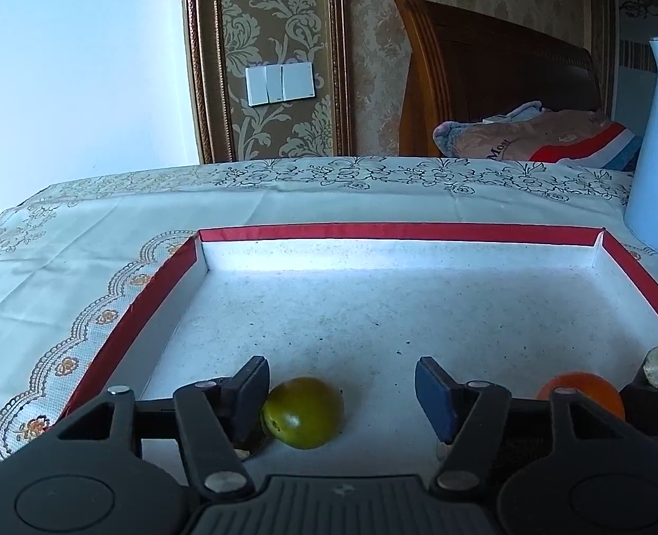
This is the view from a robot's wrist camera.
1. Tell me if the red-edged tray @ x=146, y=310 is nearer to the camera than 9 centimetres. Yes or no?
No
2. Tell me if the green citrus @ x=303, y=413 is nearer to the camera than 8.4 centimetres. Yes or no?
No
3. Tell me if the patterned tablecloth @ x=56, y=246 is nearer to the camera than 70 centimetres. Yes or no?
Yes
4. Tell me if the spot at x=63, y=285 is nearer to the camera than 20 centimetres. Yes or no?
No
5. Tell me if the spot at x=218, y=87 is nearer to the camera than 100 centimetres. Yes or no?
Yes
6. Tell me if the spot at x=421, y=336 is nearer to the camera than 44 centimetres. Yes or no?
Yes
